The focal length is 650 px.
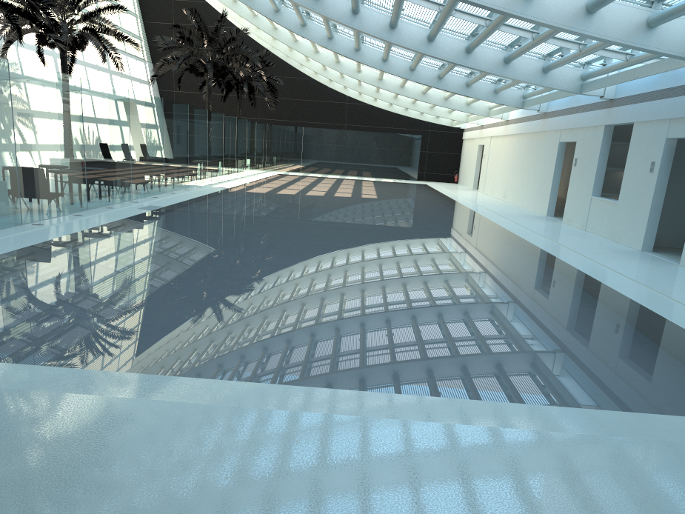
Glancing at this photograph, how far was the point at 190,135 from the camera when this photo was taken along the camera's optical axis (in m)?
22.7

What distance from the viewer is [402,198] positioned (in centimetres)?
2580

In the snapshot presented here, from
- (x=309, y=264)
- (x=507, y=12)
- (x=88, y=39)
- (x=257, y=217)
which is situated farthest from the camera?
(x=88, y=39)

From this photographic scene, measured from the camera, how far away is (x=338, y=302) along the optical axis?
7481 millimetres

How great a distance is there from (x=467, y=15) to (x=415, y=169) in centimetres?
2673

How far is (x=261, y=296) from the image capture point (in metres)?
7.50

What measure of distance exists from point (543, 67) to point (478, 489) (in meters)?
15.1

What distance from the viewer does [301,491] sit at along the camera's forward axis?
122 inches

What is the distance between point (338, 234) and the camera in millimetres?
13578

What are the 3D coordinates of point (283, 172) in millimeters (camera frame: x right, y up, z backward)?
(-3554, 4921, -39980)

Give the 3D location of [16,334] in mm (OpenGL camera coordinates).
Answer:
(-2788, -655, -5449)

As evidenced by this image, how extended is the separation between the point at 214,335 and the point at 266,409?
1.89 meters

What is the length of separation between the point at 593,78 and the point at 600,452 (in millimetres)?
14644

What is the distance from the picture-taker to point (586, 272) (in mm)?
10866

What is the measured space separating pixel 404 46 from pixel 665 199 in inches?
277

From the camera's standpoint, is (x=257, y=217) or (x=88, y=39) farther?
(x=88, y=39)

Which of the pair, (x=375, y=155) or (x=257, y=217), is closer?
(x=257, y=217)

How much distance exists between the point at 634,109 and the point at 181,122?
43.5 ft

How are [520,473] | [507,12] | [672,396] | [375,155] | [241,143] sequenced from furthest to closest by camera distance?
[375,155], [241,143], [507,12], [672,396], [520,473]

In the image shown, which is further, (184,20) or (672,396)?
(184,20)

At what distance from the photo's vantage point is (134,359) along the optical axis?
198 inches

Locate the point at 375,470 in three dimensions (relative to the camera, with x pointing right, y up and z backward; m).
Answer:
(0.18, -1.15, -3.37)

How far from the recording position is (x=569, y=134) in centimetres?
2006
